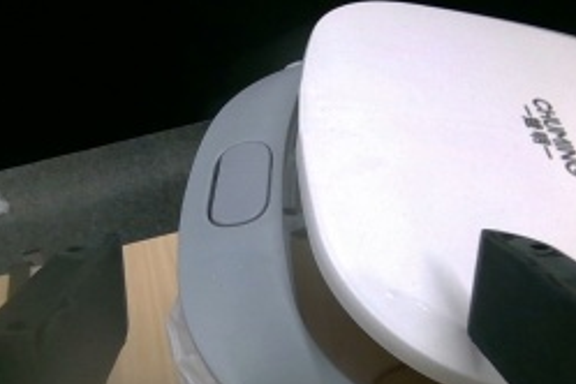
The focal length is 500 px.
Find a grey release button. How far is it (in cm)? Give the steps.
Pixel: (241, 174)
Edge pixels: (213, 183), (269, 183)
Apparent span = 269 − 213 = 56 px
Real span ≈ 2.0 cm
Depth = focal length × real span ÷ apparent span = 500 × 2.0 ÷ 56 = 17.9 cm
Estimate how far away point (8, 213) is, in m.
1.489
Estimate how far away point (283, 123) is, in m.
0.189
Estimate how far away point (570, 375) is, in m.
0.073
